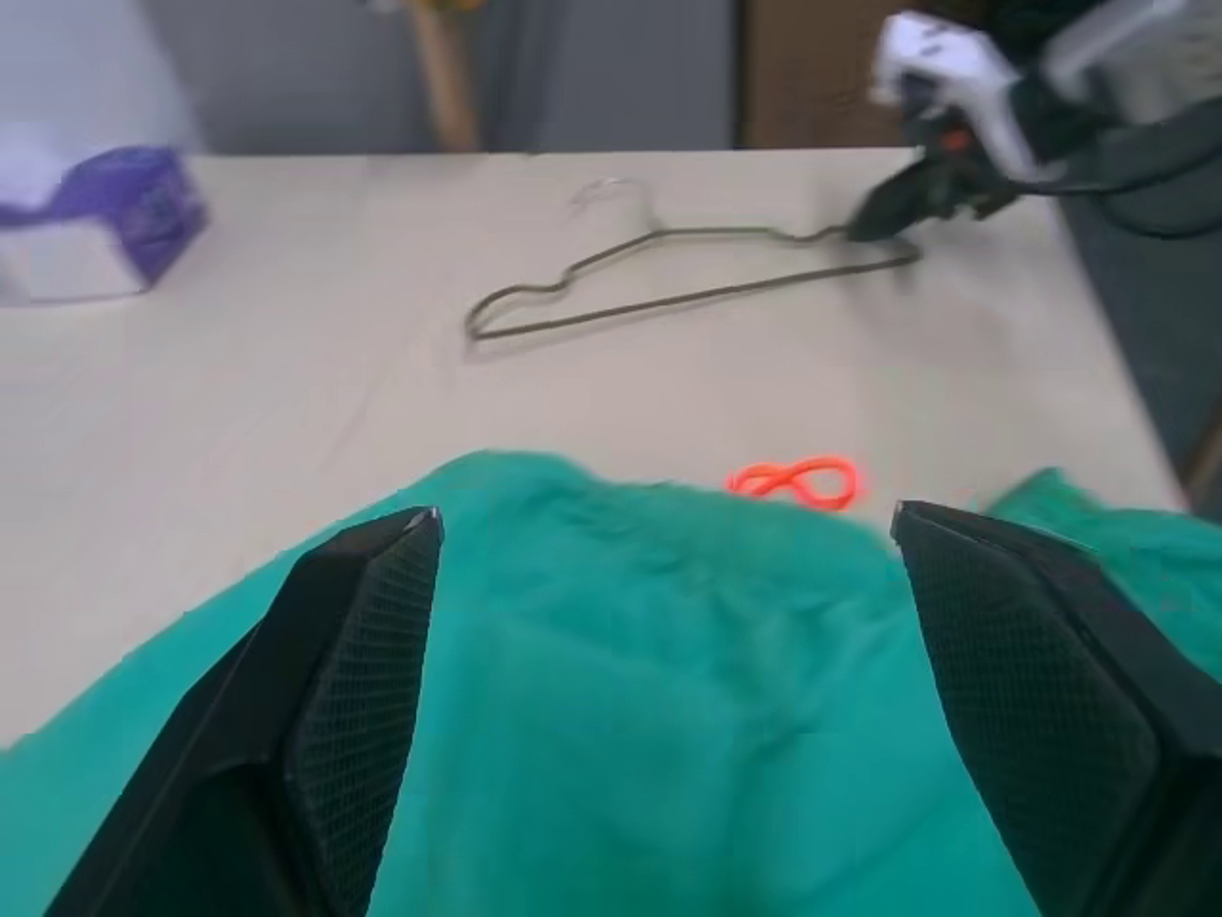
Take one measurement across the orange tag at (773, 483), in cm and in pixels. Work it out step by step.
Actual span ≈ 6.0 cm
Opposite edges: (726, 483), (862, 483)
Span in pixels = 862 - 726 = 136 px
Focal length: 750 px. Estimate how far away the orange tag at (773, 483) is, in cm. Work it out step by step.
Depth = focal length × actual span / span in pixels = 750 × 6.0 / 136 = 33.1 cm
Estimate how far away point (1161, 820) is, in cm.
5.8
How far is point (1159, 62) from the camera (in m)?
0.305
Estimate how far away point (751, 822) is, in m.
0.183
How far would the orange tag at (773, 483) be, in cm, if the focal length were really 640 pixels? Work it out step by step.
Depth = focal length × actual span / span in pixels = 640 × 6.0 / 136 = 28.2 cm
